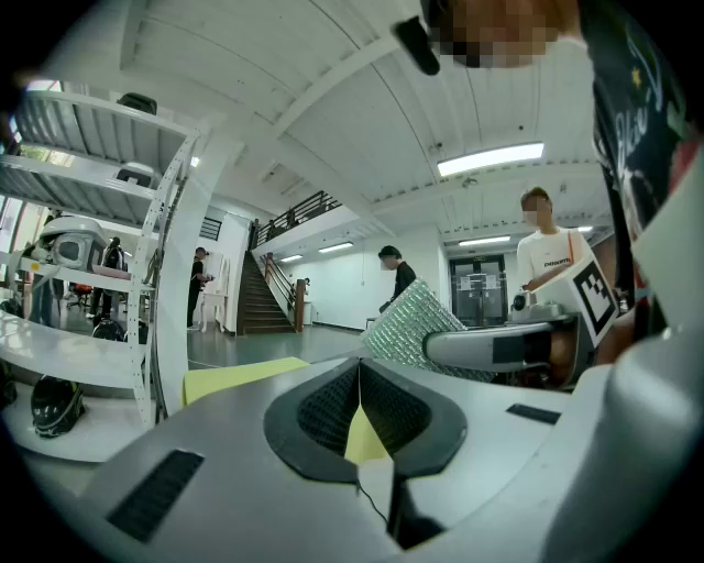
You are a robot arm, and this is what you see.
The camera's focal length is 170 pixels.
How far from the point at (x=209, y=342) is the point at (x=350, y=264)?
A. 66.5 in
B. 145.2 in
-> B.
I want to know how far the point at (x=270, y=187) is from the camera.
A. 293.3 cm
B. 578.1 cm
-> B.
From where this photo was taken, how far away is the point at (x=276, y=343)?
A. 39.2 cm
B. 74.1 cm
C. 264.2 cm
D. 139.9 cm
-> C.
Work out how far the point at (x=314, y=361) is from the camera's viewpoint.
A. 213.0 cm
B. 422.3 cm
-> A.
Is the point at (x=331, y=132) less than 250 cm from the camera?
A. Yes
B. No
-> A.
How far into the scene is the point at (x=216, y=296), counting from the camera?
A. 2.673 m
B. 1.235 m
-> A.
